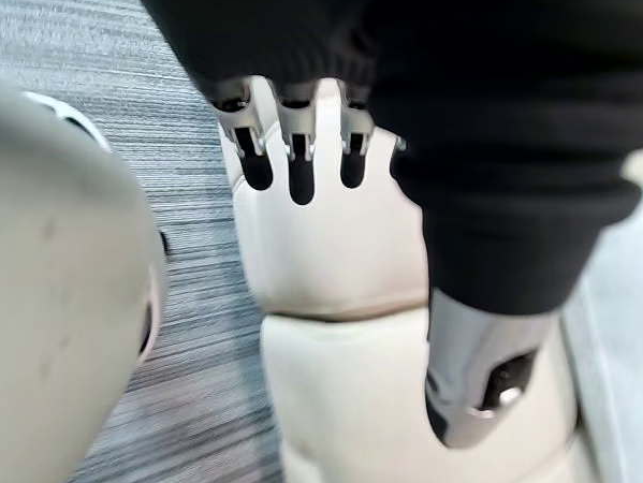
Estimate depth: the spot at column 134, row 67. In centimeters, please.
61.1 cm
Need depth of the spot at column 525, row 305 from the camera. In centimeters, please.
6.4 cm
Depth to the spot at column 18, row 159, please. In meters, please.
0.149 m
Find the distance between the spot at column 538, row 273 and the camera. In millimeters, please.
60 mm
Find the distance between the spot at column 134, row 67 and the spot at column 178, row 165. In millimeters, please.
187 mm
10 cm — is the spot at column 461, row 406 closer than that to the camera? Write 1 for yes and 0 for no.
1
